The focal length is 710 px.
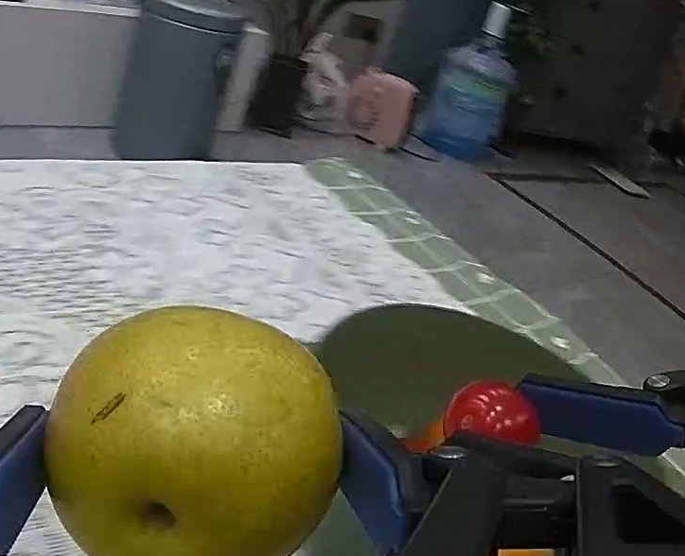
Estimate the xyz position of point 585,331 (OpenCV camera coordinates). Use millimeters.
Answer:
(602, 132, 1672)

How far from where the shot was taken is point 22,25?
1370mm

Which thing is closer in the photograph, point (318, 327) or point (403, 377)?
point (403, 377)

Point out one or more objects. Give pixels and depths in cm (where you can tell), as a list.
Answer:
- water bottle [468, 93]
- big yellow-green pear [192, 449]: 11.3 cm
- grey bin [182, 75]: 148.0 cm
- red fruit [494, 413]: 19.8 cm

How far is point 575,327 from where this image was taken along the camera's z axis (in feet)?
5.49

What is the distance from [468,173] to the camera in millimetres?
2417

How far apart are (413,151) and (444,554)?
2.37 meters

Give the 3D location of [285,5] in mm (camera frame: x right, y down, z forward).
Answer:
(-143, -773, 1907)

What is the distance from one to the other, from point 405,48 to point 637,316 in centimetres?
129.8

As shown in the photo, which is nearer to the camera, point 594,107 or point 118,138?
point 118,138

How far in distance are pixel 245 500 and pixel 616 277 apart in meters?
2.16

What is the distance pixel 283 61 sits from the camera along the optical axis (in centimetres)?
196.9

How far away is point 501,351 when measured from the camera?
1.287 feet

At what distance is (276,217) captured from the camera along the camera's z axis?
23.67 inches

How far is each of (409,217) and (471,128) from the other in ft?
6.12

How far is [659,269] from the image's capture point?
234.2 centimetres

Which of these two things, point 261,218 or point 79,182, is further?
point 261,218

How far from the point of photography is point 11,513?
0.336 ft
